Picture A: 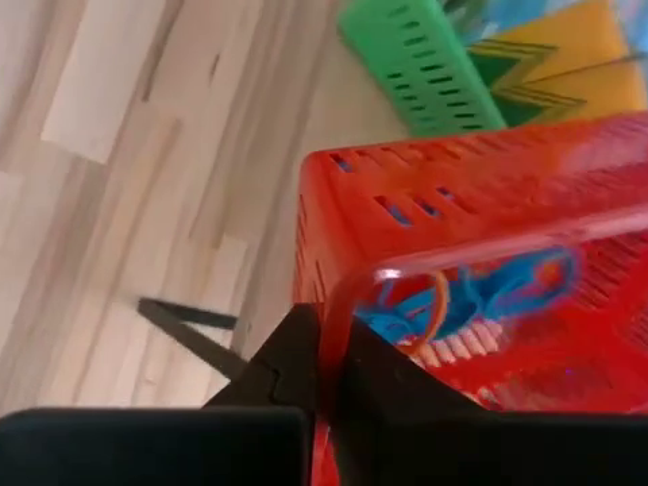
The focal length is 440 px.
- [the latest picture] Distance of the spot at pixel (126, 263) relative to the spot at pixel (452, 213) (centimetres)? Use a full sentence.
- Taking depth into account, the spot at pixel (452, 213) and the spot at pixel (126, 263) are 26 centimetres apart.
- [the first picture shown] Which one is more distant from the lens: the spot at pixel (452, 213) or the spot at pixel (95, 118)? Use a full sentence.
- Depth comparison of the spot at pixel (452, 213) and the spot at pixel (95, 118): the farther is the spot at pixel (95, 118).
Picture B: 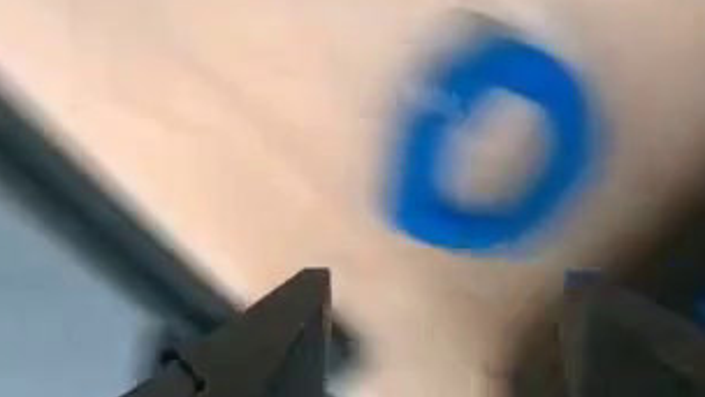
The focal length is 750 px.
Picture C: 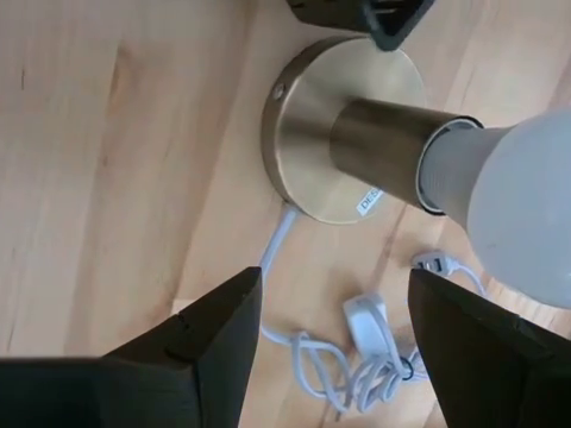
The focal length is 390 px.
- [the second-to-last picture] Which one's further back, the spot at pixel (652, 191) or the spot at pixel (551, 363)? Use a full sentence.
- Given the spot at pixel (652, 191) and the spot at pixel (551, 363), the farther one from the lens is the spot at pixel (551, 363).
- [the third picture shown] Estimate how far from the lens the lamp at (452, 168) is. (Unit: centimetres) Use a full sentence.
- Measured from the camera, the lamp at (452, 168) is 12 centimetres away.
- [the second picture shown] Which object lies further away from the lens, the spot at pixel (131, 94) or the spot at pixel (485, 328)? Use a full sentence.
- Between the spot at pixel (131, 94) and the spot at pixel (485, 328), the one lying at greater depth is the spot at pixel (485, 328).
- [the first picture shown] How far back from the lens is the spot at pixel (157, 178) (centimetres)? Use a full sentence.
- The depth of the spot at pixel (157, 178) is 30 centimetres.
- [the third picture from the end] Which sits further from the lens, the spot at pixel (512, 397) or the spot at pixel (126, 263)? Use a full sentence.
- Depth comparison of the spot at pixel (126, 263) and the spot at pixel (512, 397): the farther is the spot at pixel (126, 263).
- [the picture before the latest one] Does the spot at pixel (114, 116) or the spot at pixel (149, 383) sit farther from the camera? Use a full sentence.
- Comparing the spot at pixel (149, 383) and the spot at pixel (114, 116), the more distant object is the spot at pixel (114, 116).
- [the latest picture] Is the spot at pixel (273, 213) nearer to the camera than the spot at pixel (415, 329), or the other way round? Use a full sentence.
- From the camera's viewpoint, the closer of the spot at pixel (415, 329) and the spot at pixel (273, 213) is the spot at pixel (415, 329).
